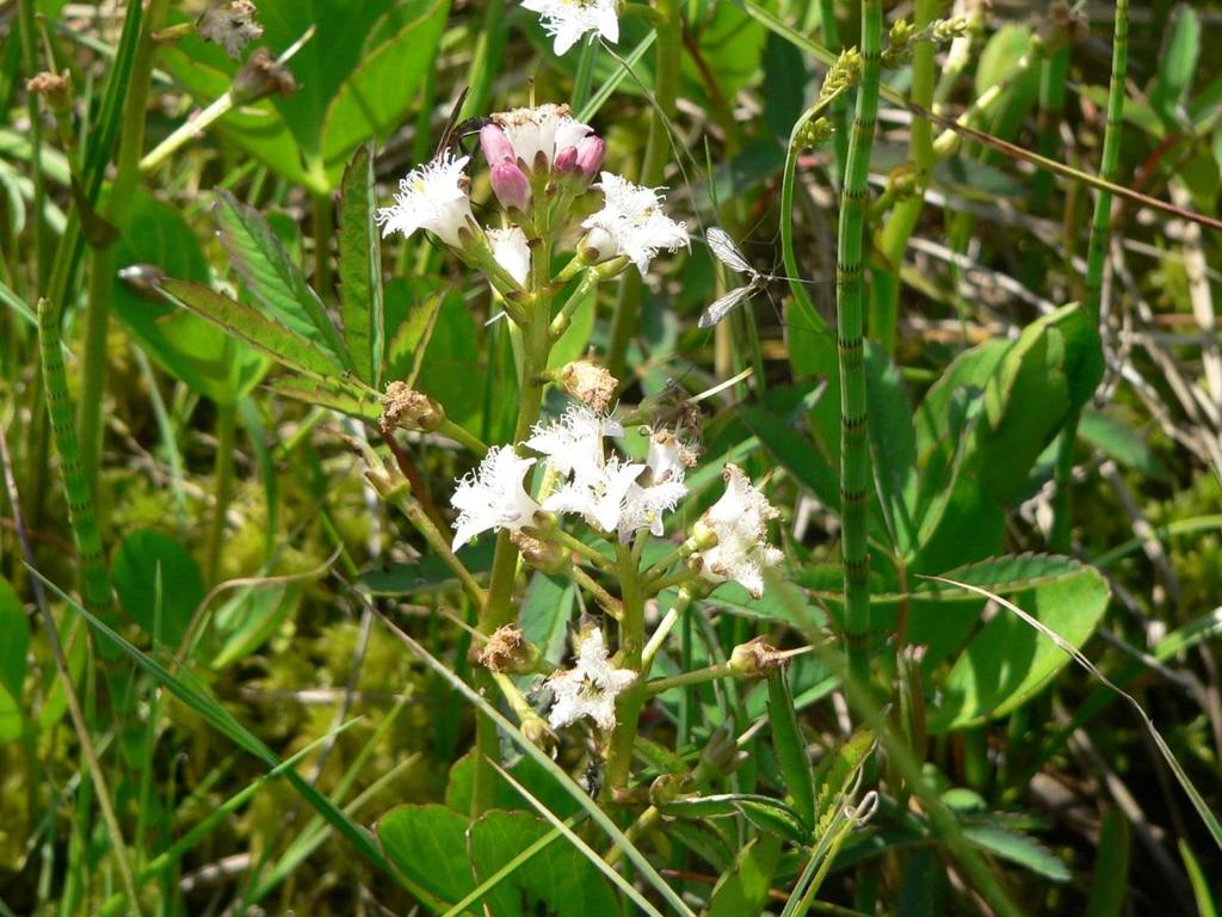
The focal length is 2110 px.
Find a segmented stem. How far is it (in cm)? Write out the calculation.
Pixel: (72, 462)
Edge pixels: (43, 299), (99, 609)
Size in the image = sqrt((99 - 43)^2 + (609 - 299)^2) = 315 px
Physical size ≈ 5.8 cm
Depth = focal length * physical size / size in the image = 2110 * 5.8 / 315 = 38.9 cm
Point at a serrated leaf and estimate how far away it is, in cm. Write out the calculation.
Pixel: (360, 268)
Edge pixels: (358, 148), (368, 383)
Size in the image = sqrt((368 - 358)^2 + (383 - 148)^2) = 235 px
Physical size ≈ 4.1 cm
Depth = focal length * physical size / size in the image = 2110 * 4.1 / 235 = 36.8 cm
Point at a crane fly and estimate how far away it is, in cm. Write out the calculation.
Pixel: (739, 266)
Edge pixels: (727, 314), (728, 234)
Size in the image = sqrt((728 - 727)^2 + (314 - 234)^2) = 80 px
Physical size ≈ 1.3 cm
Depth = focal length * physical size / size in the image = 2110 * 1.3 / 80 = 34.3 cm
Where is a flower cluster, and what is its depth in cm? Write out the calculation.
Pixel: (532, 197)
Edge pixels: (399, 188), (684, 223)
Size in the image = sqrt((684 - 399)^2 + (223 - 188)^2) = 287 px
Physical size ≈ 4.5 cm
Depth = focal length * physical size / size in the image = 2110 * 4.5 / 287 = 33.1 cm
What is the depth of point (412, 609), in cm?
49.3
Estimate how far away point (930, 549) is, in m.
0.399
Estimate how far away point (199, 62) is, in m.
0.469
